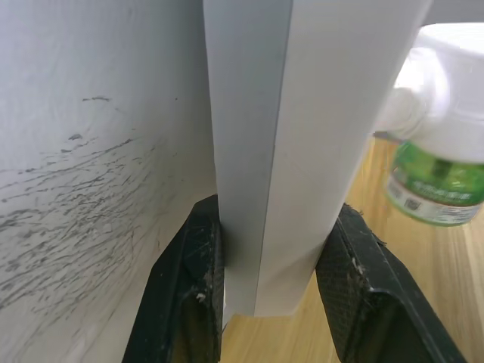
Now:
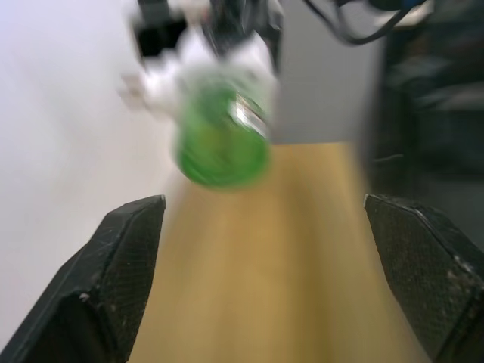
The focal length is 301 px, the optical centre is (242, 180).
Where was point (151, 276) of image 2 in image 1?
on the gripper
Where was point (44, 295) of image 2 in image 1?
on the gripper
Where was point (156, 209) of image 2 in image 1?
on the gripper
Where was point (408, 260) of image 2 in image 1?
on the gripper
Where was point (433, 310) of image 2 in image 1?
on the gripper
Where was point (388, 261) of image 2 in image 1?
on the gripper
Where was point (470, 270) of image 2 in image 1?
on the gripper
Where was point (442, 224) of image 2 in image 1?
on the gripper
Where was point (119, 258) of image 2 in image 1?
on the gripper
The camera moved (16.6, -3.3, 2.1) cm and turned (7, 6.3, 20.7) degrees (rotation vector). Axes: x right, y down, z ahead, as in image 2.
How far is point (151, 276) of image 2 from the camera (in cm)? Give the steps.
Match in image 1: it moves with the camera, so can't triangulate
Estimated depth ≈ 8.5 cm
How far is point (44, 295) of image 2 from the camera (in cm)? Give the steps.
Match in image 1: it moves with the camera, so can't triangulate
Estimated depth ≈ 5.9 cm
